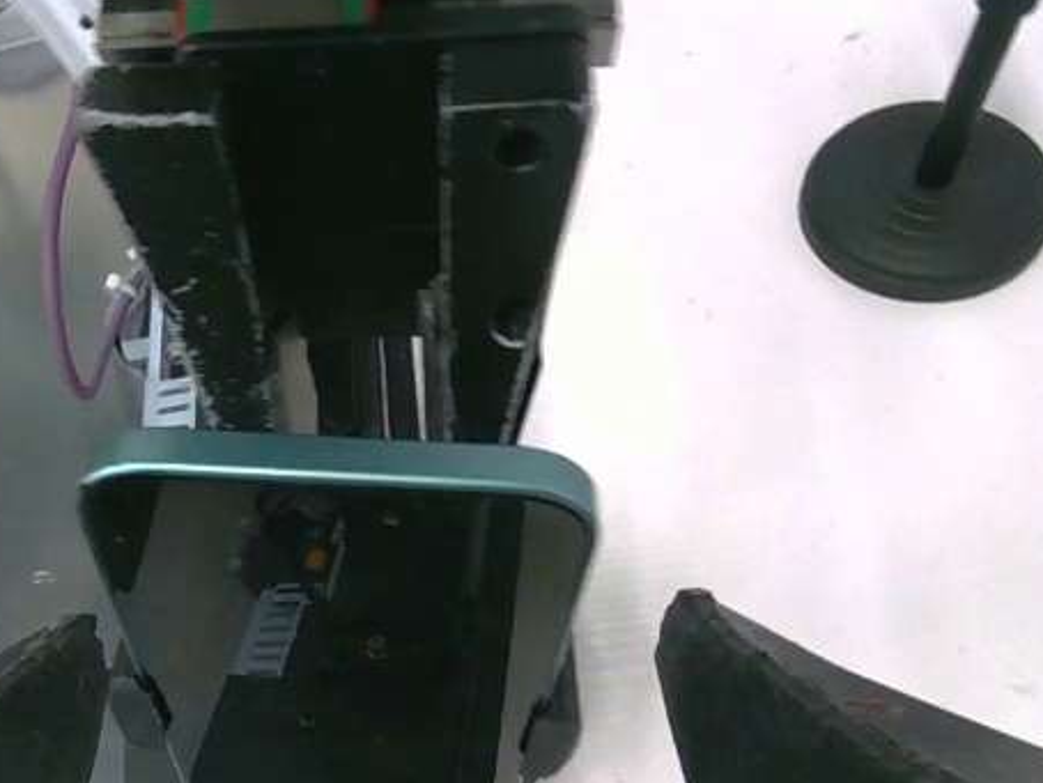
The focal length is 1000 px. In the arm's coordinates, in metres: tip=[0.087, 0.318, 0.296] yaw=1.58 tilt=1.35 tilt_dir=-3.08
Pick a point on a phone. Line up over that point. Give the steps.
Phone: pixel (343, 572)
Spot straight below the gripper: (384, 624)
Error right in the image ≈ -0.004 m
Error up in the image ≈ 0.005 m
Image right, in the arm's axes = (cos(yaw), sin(yaw)) = (cos(1.58), sin(1.58)) = (-0.009, 1.000)
Image up, in the arm's axes = (-sin(yaw), cos(yaw)) = (-1.000, -0.009)
Move = error right * image right + error up * image up = -0.004 * (-0.009, 1.000) + 0.005 * (-1.000, -0.009) = (-0.005, -0.004) m
Target = tip + move = (0.087, 0.318) + (-0.005, -0.004) = (0.082, 0.314) m
Distance to move = sqrt((-0.005)^2 + (-0.004)^2) = 0.006 m
Lined up to begin with (within 0.02 m)? 0.006 < 0.02, so yes
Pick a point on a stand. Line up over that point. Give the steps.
Stand: pixel (933, 187)
Spot straight below the gripper: (384, 624)
Error right in the image ≈ 0.210 m
Error up in the image ≈ 0.290 m
Image right, in the arm's axes = (cos(yaw), sin(yaw)) = (cos(1.58), sin(1.58)) = (-0.009, 1.000)
Image up, in the arm's axes = (-sin(yaw), cos(yaw)) = (-1.000, -0.009)
Move = error right * image right + error up * image up = 0.210 * (-0.009, 1.000) + 0.290 * (-1.000, -0.009) = (-0.292, 0.207) m
Target = tip + move = (0.087, 0.318) + (-0.292, 0.207) = (-0.205, 0.525) m
Distance to move = sqrt((-0.292)^2 + 0.207^2) = 0.358 m
Lined up to begin with (within 0.02 m)? 0.358 >= 0.02, so no
